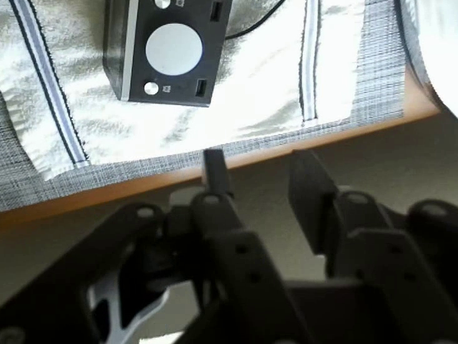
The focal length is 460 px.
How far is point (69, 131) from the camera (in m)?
0.42
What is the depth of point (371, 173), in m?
0.49
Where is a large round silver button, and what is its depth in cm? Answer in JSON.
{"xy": [173, 49], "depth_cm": 31.4}
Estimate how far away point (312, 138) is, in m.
0.47
